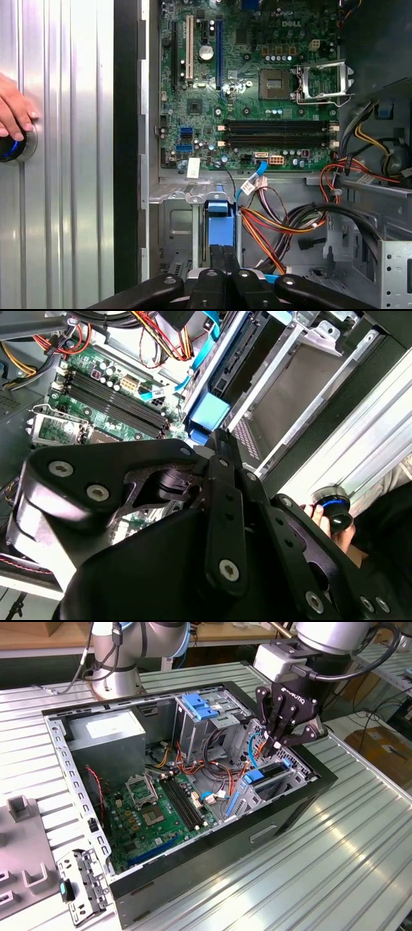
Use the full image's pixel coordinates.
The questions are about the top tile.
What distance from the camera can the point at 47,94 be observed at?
0.377m

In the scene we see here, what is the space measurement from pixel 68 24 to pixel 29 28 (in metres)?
0.060

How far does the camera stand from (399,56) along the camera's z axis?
0.796 feet

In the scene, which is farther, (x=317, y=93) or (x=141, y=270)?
(x=317, y=93)

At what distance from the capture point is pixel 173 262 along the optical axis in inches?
14.26

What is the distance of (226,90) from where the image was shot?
351mm

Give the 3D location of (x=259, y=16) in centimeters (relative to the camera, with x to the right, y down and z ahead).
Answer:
(7.3, -19.6, 34.9)

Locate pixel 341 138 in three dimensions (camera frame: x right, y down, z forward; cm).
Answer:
(18.9, -2.8, 35.3)

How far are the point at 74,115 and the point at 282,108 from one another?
0.302 m

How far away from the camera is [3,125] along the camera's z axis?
333mm

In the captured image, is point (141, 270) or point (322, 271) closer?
point (141, 270)

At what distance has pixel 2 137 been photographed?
0.336 metres

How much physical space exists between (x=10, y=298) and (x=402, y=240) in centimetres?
51.6

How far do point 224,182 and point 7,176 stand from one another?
32.7 cm

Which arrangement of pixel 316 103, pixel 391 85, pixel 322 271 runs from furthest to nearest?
pixel 322 271 → pixel 316 103 → pixel 391 85

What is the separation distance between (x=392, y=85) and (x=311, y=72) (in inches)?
4.26

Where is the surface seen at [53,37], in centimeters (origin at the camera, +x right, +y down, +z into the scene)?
(-22.7, -17.9, 37.5)

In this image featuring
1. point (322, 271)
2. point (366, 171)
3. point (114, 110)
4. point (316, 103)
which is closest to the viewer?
point (114, 110)

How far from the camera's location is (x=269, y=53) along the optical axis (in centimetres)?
34.9

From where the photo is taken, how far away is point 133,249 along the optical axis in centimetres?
20.0

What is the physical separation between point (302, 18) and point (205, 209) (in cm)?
30.1

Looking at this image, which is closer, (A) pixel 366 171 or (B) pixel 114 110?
(B) pixel 114 110

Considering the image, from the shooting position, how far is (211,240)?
0.705 ft
